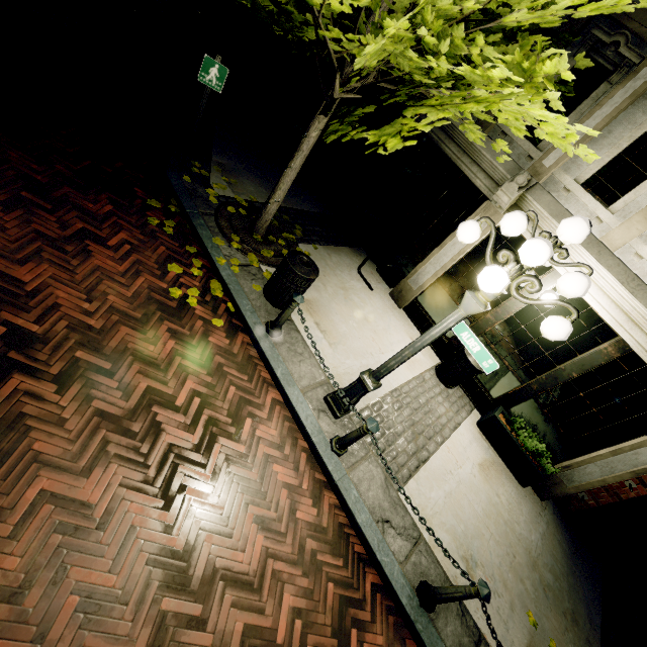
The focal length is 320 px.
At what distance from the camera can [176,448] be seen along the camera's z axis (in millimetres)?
3475

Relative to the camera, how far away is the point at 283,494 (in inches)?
151

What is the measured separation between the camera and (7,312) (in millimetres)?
3322

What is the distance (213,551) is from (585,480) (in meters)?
6.82

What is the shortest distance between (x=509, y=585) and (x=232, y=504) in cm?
443

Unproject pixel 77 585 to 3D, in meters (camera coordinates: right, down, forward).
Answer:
(-1.90, 2.03, 2.50)

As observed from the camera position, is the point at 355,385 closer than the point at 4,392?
No

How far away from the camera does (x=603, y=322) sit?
577 centimetres

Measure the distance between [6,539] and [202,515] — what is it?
146 cm

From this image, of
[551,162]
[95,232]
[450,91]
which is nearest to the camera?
[450,91]

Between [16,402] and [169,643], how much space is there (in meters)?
2.44

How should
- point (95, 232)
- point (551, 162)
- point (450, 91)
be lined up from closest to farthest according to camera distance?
point (450, 91), point (95, 232), point (551, 162)

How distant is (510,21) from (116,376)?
5192 mm

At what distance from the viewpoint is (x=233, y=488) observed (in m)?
3.56

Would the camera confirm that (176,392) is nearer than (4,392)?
No

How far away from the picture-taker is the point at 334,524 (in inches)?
157

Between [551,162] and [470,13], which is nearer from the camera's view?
[470,13]

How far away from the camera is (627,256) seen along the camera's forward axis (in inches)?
215

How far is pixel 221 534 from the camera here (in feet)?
10.6

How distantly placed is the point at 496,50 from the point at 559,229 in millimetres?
2017

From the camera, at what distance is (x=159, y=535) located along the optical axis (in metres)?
2.96

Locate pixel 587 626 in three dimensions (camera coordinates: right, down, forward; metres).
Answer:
(4.29, 4.91, 5.25)

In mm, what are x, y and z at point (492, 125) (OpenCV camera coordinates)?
(3482, -4064, 6652)
